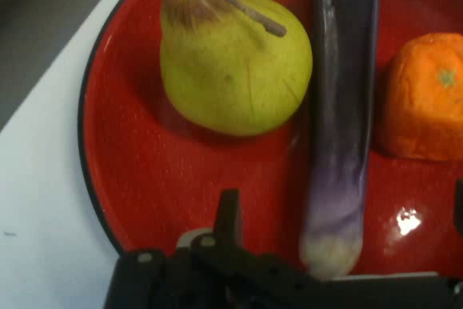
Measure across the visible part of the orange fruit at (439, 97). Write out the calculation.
Real size: about 6.7 cm
Endpoints: (429, 160), (451, 33)
Size in the image = sqrt((451 - 429)^2 + (160 - 33)^2) = 129 px
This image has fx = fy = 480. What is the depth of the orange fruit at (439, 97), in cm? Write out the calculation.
Distance from the camera = focal length * real size / size in the image = 480 * 6.7 / 129 = 24.9 cm
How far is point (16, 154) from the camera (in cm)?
27.2
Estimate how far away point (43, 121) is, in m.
0.28
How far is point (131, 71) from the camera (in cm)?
27.4
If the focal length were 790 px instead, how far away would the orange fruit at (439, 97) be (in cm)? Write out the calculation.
Distance from the camera = focal length * real size / size in the image = 790 * 6.7 / 129 = 41.0 cm
